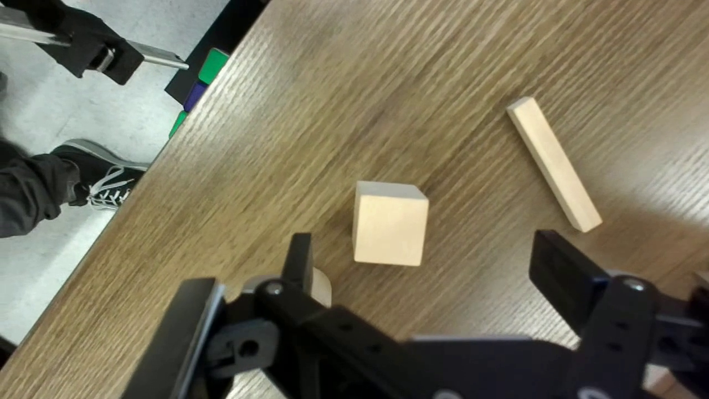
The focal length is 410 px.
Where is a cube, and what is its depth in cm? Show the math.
Position in the image: (390, 203)
Opposite edges: (354, 221), (425, 226)
Span in pixels = sqrt((425 - 354)^2 + (226 - 221)^2) = 71 px
Physical span ≈ 3.1 cm
Distance from the camera = focal length * physical span / span in pixels = 410 * 3.1 / 71 = 17.9 cm
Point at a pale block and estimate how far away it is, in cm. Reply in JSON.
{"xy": [525, 112], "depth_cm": 18.3}
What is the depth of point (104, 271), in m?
0.21
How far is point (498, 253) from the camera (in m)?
0.21
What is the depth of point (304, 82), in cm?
18.9
